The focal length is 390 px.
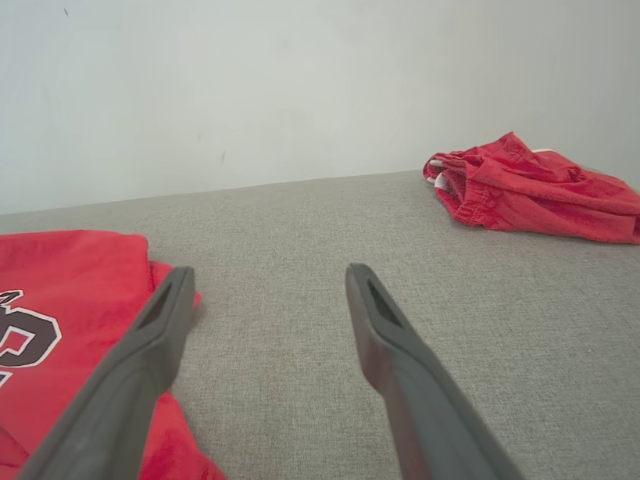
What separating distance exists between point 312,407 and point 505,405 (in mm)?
100

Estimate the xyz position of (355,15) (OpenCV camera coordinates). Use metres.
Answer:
(0.048, -0.312, 0.532)

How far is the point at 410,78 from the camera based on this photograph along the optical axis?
57.6 cm

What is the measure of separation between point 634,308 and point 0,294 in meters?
0.46

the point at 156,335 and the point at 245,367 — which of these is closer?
the point at 156,335

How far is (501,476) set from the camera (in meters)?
0.06

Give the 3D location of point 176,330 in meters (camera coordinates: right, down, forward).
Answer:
(-0.034, 0.021, 0.087)

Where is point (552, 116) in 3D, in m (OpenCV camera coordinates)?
(0.353, -0.190, 0.613)

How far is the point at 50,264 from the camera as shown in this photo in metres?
0.29

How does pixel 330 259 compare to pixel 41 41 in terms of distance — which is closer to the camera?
pixel 330 259

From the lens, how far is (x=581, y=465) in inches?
7.23

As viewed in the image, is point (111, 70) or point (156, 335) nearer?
point (156, 335)

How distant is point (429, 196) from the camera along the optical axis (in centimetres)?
40.7

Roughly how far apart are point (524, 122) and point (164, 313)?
66.5cm

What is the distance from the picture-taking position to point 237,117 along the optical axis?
0.59 metres

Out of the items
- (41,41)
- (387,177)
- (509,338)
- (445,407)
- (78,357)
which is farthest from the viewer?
(41,41)

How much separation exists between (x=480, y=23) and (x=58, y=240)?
1.931 ft

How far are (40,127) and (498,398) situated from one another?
28.35 inches

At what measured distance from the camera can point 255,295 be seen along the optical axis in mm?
279

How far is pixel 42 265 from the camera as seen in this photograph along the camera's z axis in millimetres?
295

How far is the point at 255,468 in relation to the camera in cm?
18.6

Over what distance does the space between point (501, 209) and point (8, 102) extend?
718mm

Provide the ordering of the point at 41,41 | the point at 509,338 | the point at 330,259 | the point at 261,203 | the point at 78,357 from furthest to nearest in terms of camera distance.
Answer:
the point at 41,41 → the point at 261,203 → the point at 330,259 → the point at 509,338 → the point at 78,357
